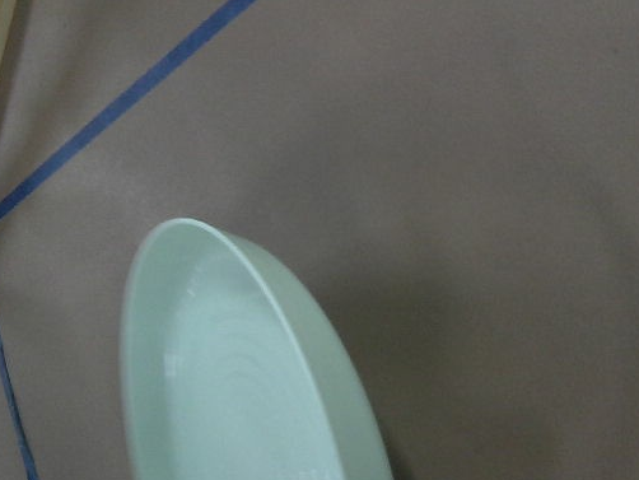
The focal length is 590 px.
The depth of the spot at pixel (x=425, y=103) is 23 cm.
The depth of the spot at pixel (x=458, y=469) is 21 cm.
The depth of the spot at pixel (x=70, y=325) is 33 cm.
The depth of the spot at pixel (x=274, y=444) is 21 cm.
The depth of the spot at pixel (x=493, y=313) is 21 cm.
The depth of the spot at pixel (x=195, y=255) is 23 cm.
